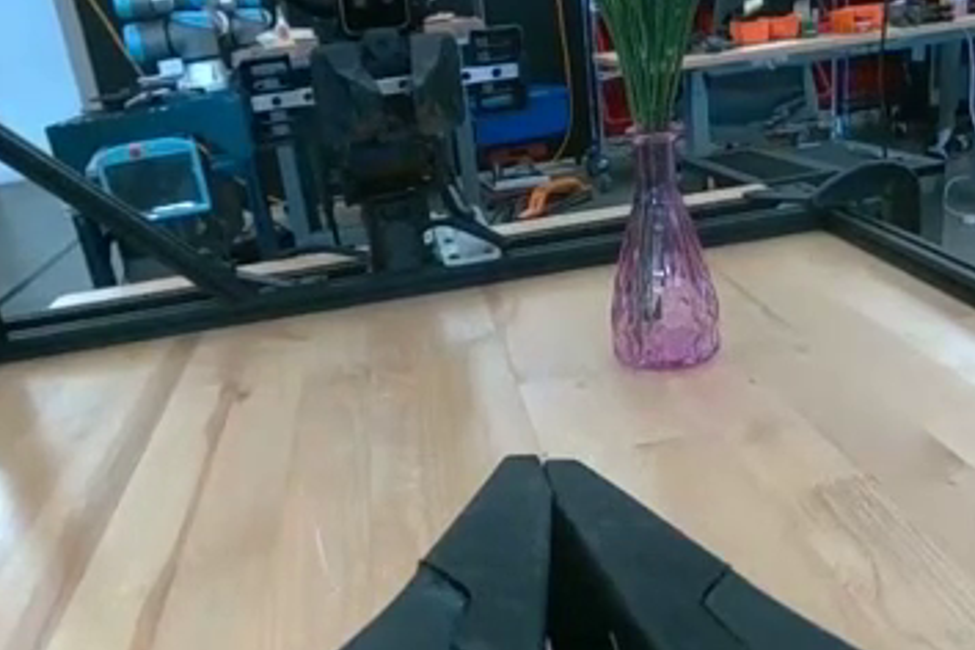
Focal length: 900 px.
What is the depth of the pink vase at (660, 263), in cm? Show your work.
Actual size ≈ 14.4 cm
Opposite edges: (652, 134), (668, 368)
Apparent size = √((668 − 652)² + (368 − 134)²) = 235 px
Depth = focal length × actual size / apparent size = 900 × 14.4 / 235 = 55.1 cm
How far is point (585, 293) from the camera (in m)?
0.71
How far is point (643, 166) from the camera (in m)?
0.53
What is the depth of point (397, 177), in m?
0.73
